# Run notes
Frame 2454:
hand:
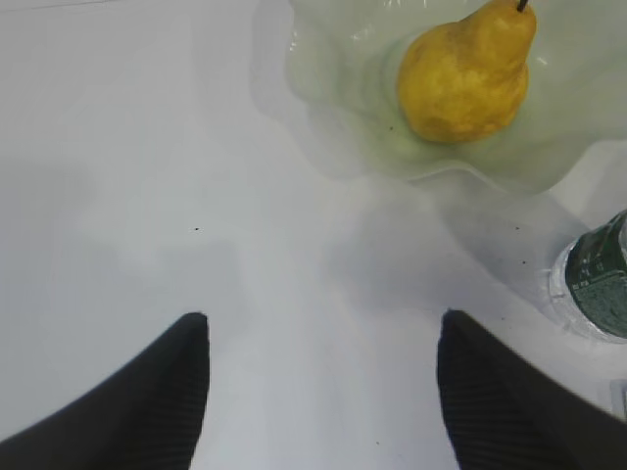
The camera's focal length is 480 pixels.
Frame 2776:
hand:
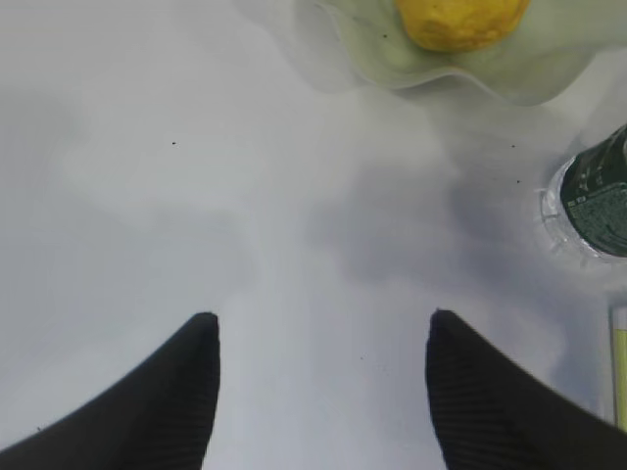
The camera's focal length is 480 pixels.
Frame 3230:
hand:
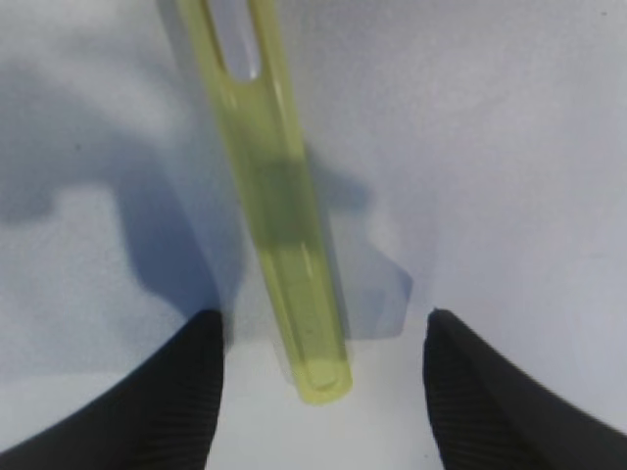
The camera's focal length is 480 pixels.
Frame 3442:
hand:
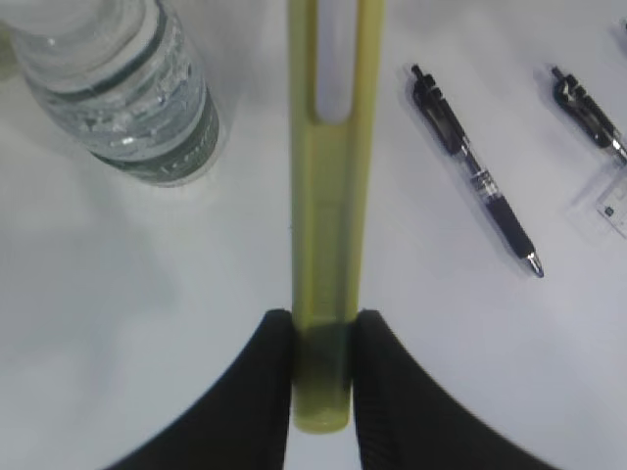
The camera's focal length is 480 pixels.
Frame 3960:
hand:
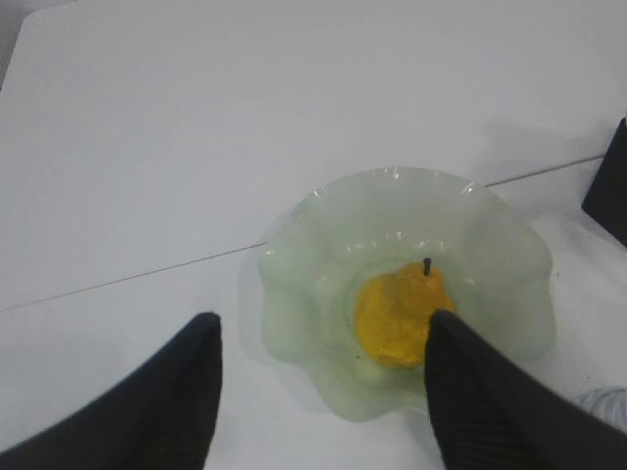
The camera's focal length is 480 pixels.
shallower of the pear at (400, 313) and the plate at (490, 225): pear
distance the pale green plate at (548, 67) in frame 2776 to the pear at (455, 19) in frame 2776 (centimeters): 5.3
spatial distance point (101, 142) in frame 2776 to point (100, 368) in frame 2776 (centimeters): 12.5
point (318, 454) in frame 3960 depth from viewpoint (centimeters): 34.2
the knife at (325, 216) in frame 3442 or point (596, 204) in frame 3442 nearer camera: knife at (325, 216) in frame 3442
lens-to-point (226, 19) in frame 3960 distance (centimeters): 73.1
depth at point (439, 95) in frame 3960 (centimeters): 56.1
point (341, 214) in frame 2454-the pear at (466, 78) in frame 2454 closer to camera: pear at (466, 78) in frame 2454
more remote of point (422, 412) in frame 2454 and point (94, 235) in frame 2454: point (94, 235) in frame 2454
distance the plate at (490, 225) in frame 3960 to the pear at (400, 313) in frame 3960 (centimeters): 12.1
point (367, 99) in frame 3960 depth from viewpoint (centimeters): 57.4
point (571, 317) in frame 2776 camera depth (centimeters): 25.6
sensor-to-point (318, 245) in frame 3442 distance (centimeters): 10.0
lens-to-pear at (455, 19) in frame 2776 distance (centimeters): 24.8
